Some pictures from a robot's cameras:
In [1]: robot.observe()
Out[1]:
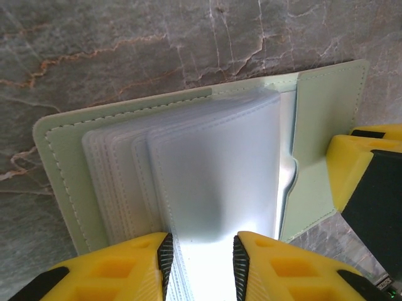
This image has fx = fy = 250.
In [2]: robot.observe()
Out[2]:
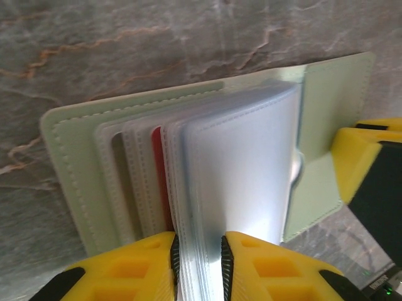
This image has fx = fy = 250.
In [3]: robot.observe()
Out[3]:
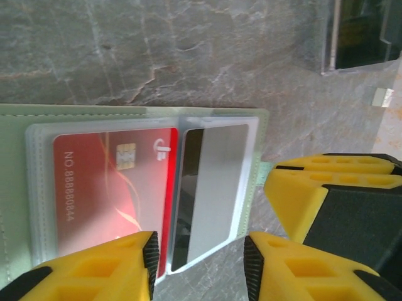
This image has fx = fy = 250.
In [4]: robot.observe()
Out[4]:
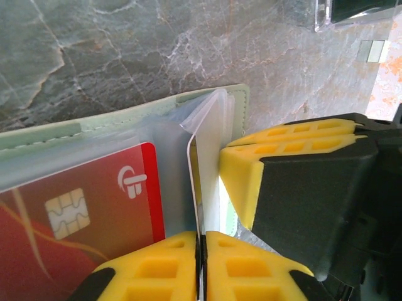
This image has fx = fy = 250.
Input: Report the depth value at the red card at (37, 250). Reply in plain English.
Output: The red card at (37, 250) has a depth from the camera of 64 mm.
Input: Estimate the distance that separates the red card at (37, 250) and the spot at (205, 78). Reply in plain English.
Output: Taking depth into account, the red card at (37, 250) and the spot at (205, 78) are 90 mm apart.
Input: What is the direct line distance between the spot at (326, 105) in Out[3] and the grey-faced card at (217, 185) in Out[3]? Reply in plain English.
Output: The actual distance between the spot at (326, 105) in Out[3] and the grey-faced card at (217, 185) in Out[3] is close to 188 mm.
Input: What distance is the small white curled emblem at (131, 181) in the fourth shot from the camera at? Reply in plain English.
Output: The camera is separated from the small white curled emblem at (131, 181) in the fourth shot by 83 mm.
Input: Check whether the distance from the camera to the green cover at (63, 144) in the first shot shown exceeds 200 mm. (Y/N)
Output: N.
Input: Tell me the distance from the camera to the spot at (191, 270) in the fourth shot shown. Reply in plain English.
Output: The estimated depth of the spot at (191, 270) in the fourth shot shown from the camera is 64 mm.
